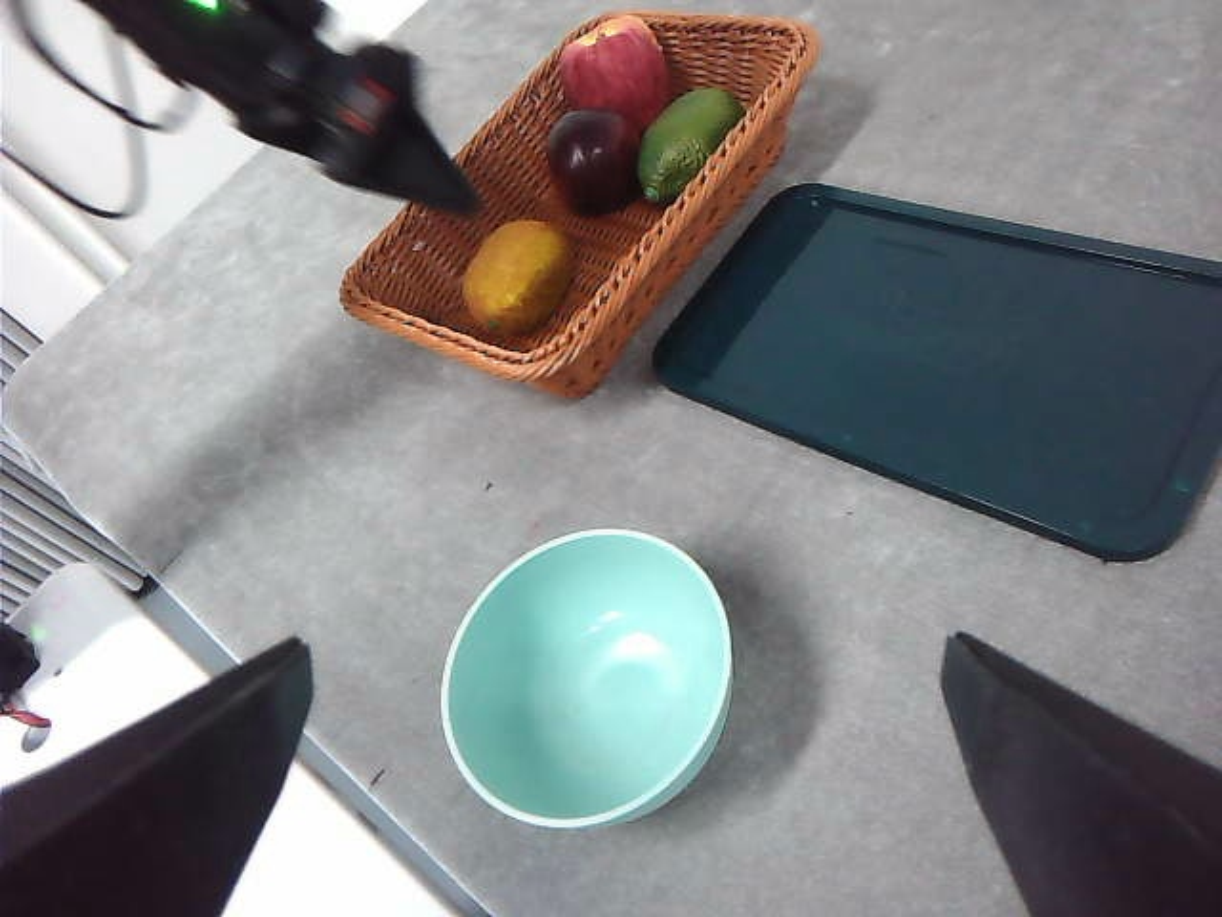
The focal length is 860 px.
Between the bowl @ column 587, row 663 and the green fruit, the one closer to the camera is the bowl.
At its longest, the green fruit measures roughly 2.8 inches.
